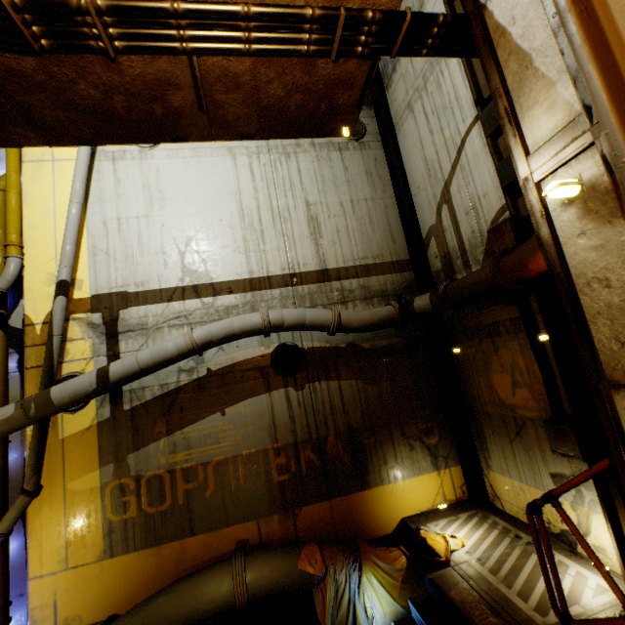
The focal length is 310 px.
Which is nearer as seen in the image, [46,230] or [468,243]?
[468,243]

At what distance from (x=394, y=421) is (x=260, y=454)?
3305 millimetres

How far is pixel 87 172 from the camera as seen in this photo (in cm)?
731

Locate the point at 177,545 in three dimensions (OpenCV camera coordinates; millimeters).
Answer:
(-2801, 4824, 6473)

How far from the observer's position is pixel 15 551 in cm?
638

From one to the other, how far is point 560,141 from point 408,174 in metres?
7.15

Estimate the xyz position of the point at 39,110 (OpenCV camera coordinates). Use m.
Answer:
(-2.99, -2.21, 3.42)

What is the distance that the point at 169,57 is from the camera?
123 inches

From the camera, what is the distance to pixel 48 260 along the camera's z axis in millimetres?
7191

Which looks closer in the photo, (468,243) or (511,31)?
(511,31)

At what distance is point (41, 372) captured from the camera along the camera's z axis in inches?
264

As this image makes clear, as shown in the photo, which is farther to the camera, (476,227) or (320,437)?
(320,437)

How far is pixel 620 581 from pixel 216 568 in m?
6.31

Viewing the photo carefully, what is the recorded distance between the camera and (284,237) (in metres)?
8.24

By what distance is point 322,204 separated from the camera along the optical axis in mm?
8625

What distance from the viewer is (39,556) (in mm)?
6074

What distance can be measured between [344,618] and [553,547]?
3886mm

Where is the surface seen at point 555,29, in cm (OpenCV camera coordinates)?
(152, -177, 195)

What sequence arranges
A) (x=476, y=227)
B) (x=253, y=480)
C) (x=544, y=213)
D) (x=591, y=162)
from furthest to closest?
1. (x=253, y=480)
2. (x=476, y=227)
3. (x=544, y=213)
4. (x=591, y=162)

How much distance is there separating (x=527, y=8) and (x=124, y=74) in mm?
3586

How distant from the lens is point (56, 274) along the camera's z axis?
7.15 m

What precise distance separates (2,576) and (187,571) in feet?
11.1

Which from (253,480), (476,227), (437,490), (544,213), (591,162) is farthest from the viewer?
(437,490)
